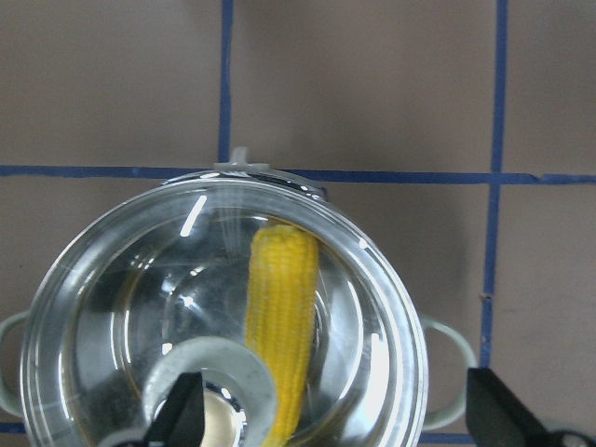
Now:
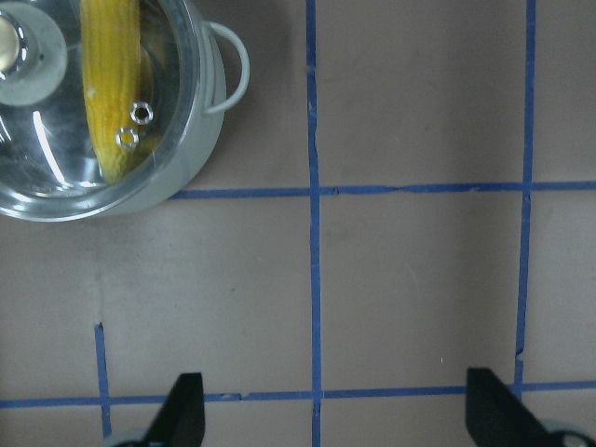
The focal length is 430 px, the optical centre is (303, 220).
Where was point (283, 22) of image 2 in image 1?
[459, 244]
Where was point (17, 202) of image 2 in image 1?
out of view
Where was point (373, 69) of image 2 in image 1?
[564, 301]
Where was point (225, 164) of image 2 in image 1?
hidden
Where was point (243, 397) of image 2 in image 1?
out of view
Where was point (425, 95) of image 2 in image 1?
out of view
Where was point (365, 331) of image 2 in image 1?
out of view
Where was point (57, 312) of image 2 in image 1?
out of view
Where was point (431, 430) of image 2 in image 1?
out of view
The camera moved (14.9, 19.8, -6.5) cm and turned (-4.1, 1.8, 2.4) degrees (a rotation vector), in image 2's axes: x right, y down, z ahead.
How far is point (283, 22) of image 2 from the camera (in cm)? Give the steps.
In image 1: (459, 244)
Lens distortion: small
With the camera's turn undone = (459, 244) rotated by (4.1, -1.8, -2.4) degrees = (444, 207)
Parallax in y = 207 − 22 = 185 px
Pixels from centre = 207 − 220 = -13 px
Depth = (focal length × move down − pixels from centre × move ahead) / parallax = (430 × 19.8 − (-13) × (-6.5)) / 185 = (8514 − 84.5) / 185 = 8429.5 / 185 = 45.6 cm
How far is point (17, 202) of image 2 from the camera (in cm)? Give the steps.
In image 1: out of view, so can't triangulate
Depth by eye ≈ 34.4 cm
